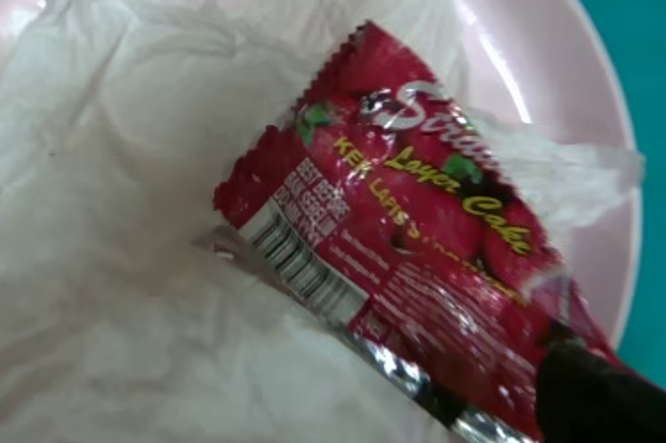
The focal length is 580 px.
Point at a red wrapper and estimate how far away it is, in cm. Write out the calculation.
Pixel: (366, 197)
Opposite edges: (346, 335), (504, 177)
Size in pixels = sqrt((504 - 346)^2 + (335 - 177)^2) = 223 px
Real size ≈ 5.0 cm
Distance = focal length * real size / size in pixels = 580 * 5.0 / 223 = 13.0 cm
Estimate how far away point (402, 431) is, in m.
0.15
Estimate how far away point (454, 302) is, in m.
0.12
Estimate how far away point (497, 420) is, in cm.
11.9
